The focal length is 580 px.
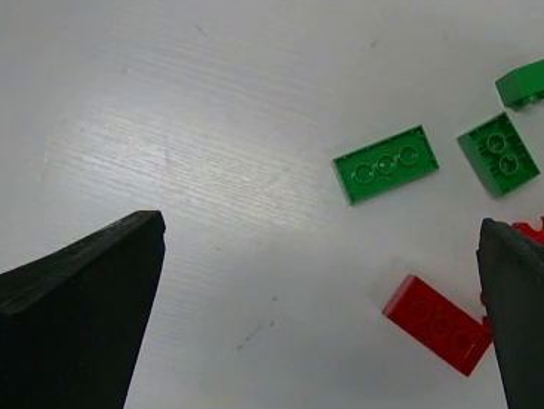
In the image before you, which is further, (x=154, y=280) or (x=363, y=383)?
(x=363, y=383)

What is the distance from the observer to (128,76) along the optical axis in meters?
0.385

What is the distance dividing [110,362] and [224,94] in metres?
0.280

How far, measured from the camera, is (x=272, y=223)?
1.247ft

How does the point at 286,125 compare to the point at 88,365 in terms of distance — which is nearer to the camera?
the point at 88,365

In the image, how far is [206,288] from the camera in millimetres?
378

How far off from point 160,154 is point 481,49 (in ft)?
0.749

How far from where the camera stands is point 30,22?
387mm

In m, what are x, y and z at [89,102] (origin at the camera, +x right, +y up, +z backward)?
(-0.116, 0.066, -0.384)

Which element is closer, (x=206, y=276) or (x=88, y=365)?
(x=88, y=365)

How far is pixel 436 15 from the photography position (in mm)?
387

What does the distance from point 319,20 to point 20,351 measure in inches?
13.28

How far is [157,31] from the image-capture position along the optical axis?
15.21 inches

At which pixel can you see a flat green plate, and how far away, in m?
(386,163), 0.375 m

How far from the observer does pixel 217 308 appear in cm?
37.8

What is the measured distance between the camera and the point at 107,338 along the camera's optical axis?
0.122 meters

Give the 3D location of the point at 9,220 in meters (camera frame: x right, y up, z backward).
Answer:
(-0.161, -0.009, -0.380)
